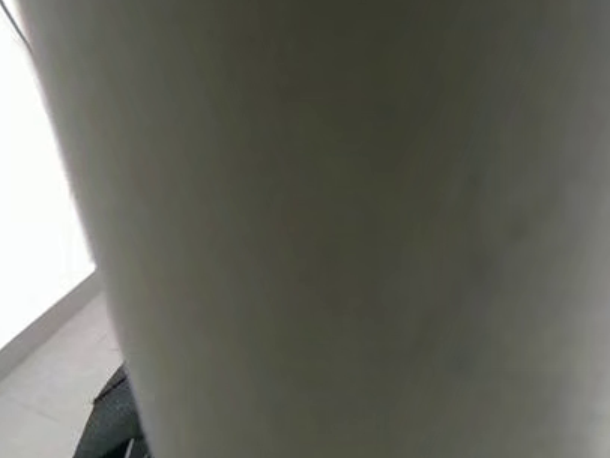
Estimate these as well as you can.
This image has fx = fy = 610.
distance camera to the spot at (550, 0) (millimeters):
50
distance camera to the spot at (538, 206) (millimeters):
55
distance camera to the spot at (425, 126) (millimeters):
52
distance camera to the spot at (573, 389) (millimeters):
64
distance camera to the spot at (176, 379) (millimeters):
65
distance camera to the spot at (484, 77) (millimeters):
51
